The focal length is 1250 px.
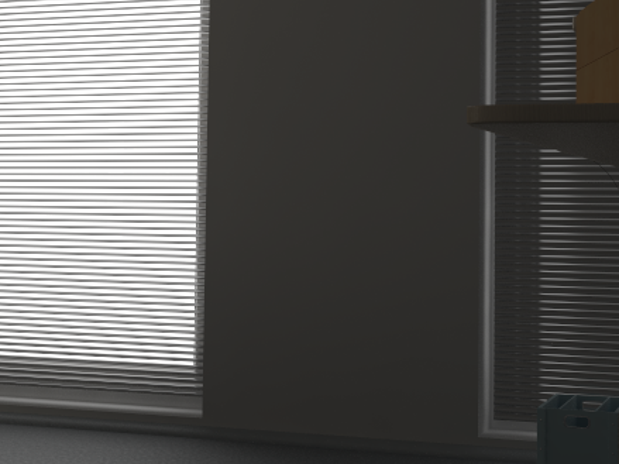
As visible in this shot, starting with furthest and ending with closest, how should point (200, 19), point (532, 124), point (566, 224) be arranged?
point (200, 19), point (566, 224), point (532, 124)

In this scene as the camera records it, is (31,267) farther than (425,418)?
Yes

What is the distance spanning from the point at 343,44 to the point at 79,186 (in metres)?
0.95

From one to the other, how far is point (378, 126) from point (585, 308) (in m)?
0.74

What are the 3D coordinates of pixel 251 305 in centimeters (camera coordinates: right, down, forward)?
(-16, 20, 355)

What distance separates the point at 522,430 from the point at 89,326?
1325mm

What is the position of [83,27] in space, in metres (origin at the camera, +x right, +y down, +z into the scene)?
(-0.71, -0.65, 3.95)

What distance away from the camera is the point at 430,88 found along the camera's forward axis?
11.0 ft

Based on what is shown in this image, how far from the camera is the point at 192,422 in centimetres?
362

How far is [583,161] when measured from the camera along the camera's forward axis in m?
3.27

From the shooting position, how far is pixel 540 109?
38.9 inches

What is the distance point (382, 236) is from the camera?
3.40m

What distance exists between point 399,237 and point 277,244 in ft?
1.18

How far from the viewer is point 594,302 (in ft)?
10.7

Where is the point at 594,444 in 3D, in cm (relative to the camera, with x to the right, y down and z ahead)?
(65, 48, 286)

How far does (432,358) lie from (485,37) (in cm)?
88

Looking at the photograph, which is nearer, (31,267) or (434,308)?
(434,308)

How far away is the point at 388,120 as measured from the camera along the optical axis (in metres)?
3.39

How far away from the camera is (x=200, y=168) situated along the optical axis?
12.0ft

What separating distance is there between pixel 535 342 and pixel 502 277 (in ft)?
0.63

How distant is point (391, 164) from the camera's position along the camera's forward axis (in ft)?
11.1

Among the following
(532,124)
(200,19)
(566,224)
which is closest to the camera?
(532,124)

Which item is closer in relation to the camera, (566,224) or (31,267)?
(566,224)
